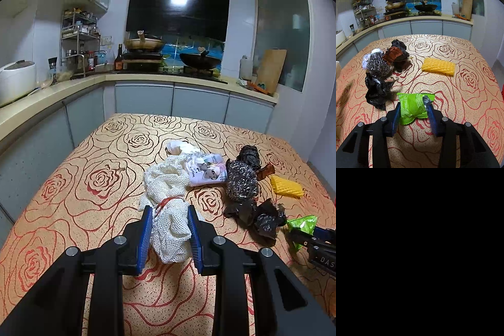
How far into the scene is the brown-and-black wad at [397, 56], counting from the camera? Tell me briefly.
Answer:
0.158 m.
nearer the camera? the surface at [434, 78] or the crumpled black bag at [377, 91]
Tell me briefly.
Answer:
The closer one is the crumpled black bag at [377, 91].
What's the range from the camera to the steel scourer at [378, 65]? Tell me briefly.
Answer:
0.146 m.
